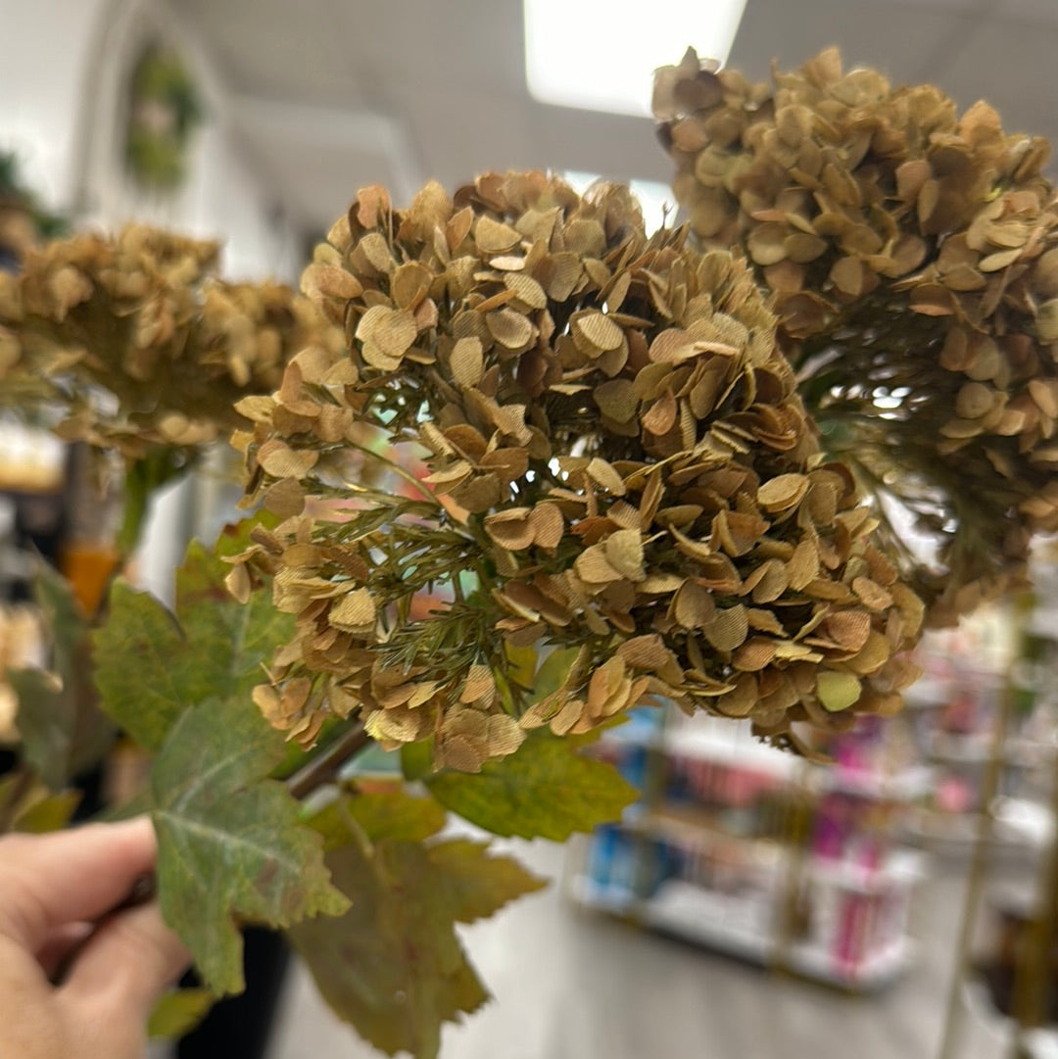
Relative to the camera, the store shelf located at (742, 937) sits at a depth of 408cm.
Relative to the camera, the blurred flower arrangement located at (160, 119) sits at a depth of 361cm.
Along its longest axis, the blurred flower arrangement located at (160, 119) measures 37cm.
